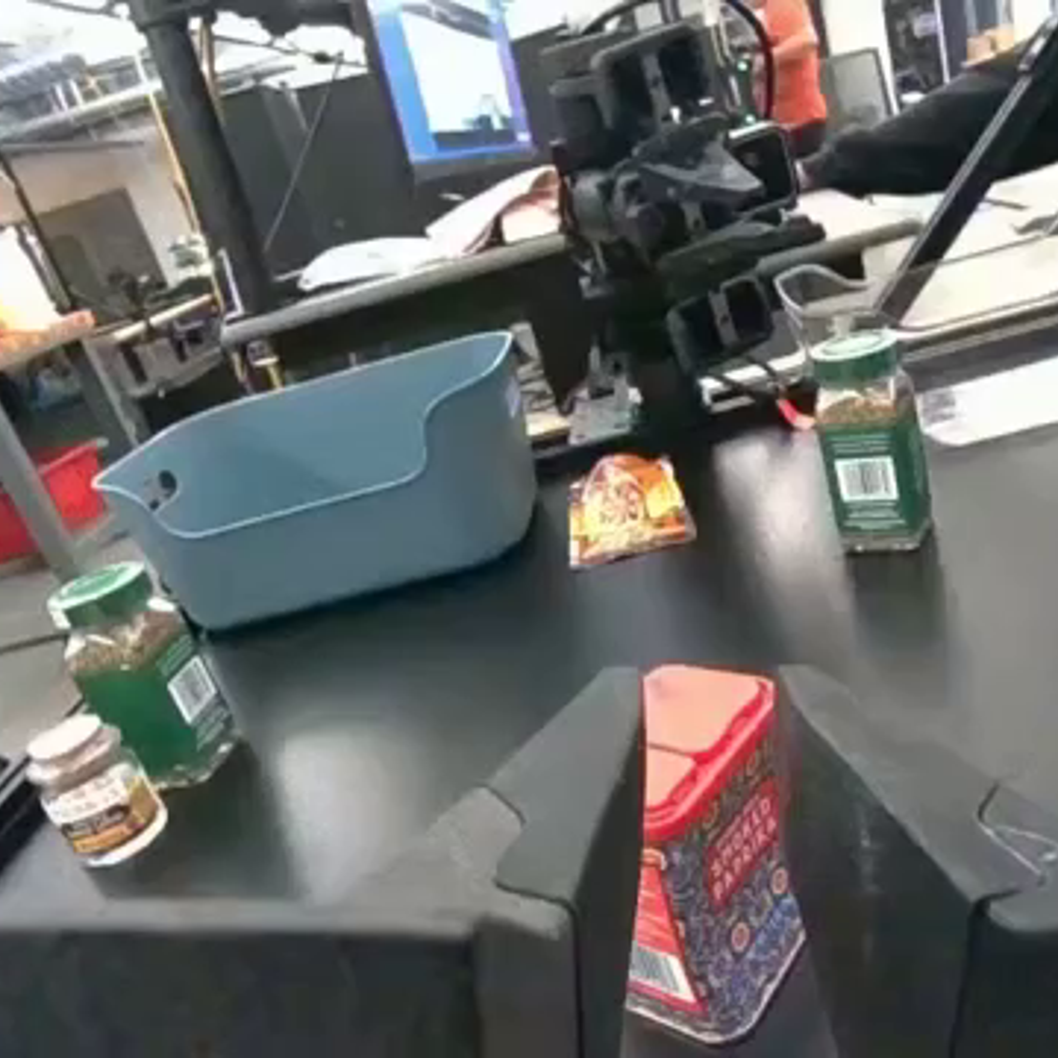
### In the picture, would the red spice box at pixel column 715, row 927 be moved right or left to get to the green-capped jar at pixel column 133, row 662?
left

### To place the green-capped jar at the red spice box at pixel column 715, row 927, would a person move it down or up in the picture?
down

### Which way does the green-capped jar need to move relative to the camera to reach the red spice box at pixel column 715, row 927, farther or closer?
closer

